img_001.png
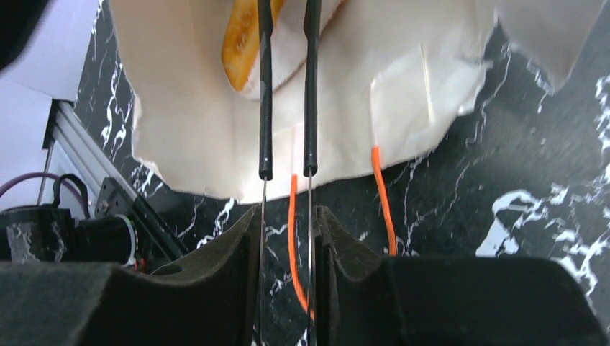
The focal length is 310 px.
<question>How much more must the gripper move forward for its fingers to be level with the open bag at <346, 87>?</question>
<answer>About 11.1 cm along the axis.</answer>
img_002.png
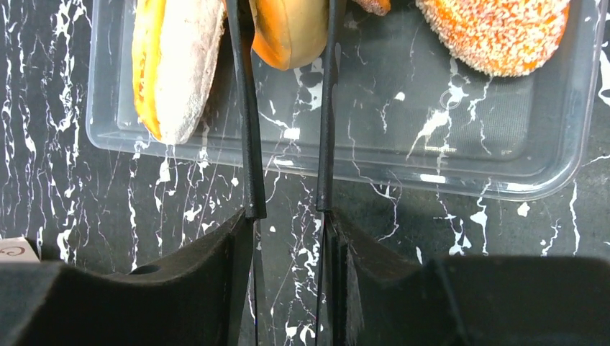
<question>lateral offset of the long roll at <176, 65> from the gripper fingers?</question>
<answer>7.2 cm to the left, more or less.</answer>
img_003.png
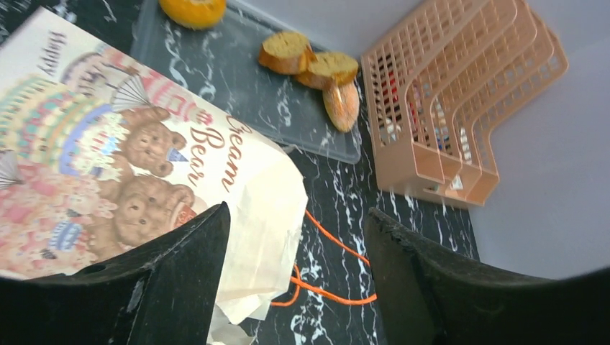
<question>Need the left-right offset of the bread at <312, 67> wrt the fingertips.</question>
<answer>Roughly 2.1 cm to the right for the bread at <312, 67>.</answer>
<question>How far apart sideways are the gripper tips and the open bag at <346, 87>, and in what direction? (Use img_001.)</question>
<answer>Approximately 4.0 cm to the right.</answer>
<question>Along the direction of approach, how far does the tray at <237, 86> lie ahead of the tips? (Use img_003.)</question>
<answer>Estimated 32.5 cm.</answer>
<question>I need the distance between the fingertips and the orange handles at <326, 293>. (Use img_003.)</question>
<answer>Roughly 33.7 cm.</answer>
